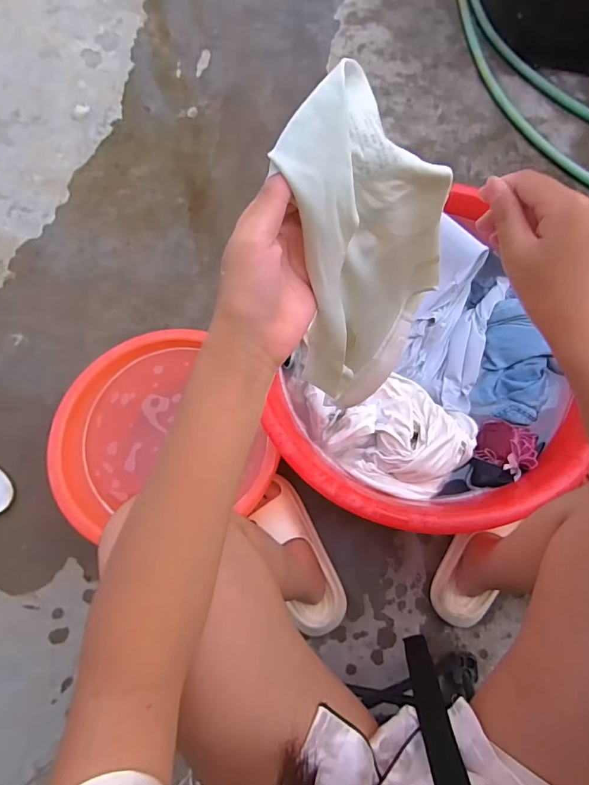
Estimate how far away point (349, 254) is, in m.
0.315
